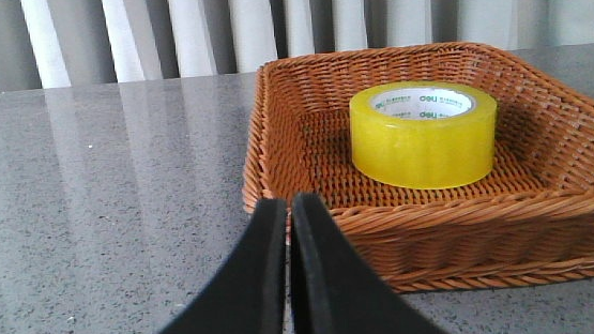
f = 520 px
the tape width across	106 mm
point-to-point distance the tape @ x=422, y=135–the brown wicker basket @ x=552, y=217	124 mm
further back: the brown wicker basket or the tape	the tape
